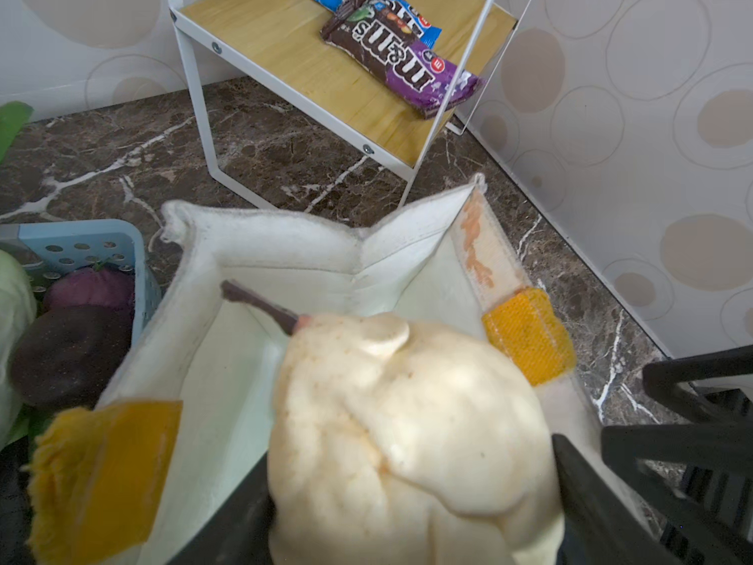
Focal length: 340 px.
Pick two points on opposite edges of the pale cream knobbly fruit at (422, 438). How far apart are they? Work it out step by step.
Actual size ≈ 6.4 cm
Endpoints: (270, 438), (550, 438)
Apparent size = 550 - 270 = 280 px
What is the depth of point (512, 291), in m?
0.160
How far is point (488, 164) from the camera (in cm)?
52.4
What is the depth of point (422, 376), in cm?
7.2
